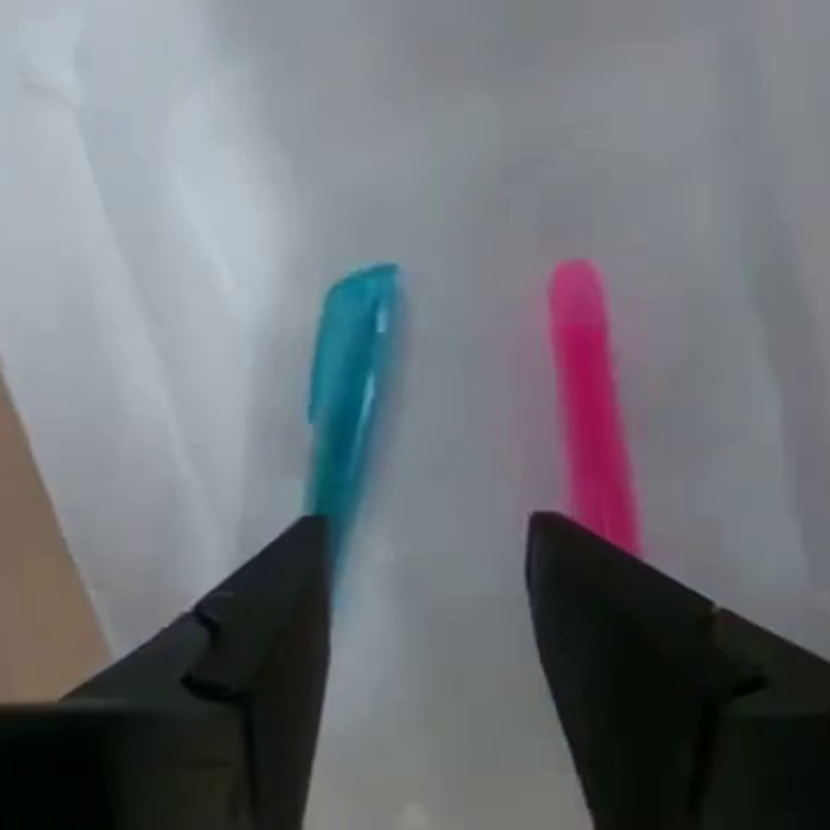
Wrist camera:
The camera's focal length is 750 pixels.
**Question:** What vertical direction in the picture is the teal marker at pixel (360, 307) from the pink marker at pixel (600, 492), up or down?
**Answer:** Up.

**Question:** Across the image, toward the teal marker at pixel (360, 307), which way does the pink marker at pixel (600, 492) need to go? Left or right?
**Answer:** Left.

